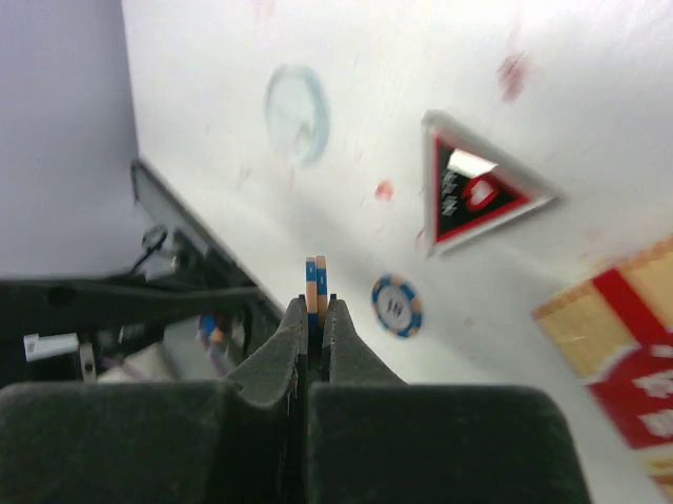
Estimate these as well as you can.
**How far away does the spot at (533, 74) sit from the point where this was shot? No need to be exact. Write numbers in words.**
Sixteen centimetres

**Say the depth of the spot at (21, 158). No need to be exact. Write numbers in words.**
Fifty-six centimetres

**Measure how much further back the spot at (372, 238) is relative to the spot at (135, 314). No need to be exact. Write numbers in words.**
Ten centimetres

**The spot at (384, 107) is how far from the camera? No need to be exact. Write numbers in words.**
Twenty-two centimetres

**What's the range from the camera to the spot at (460, 321)? No need to be exact. Write numbers in words.**
Twenty-two centimetres

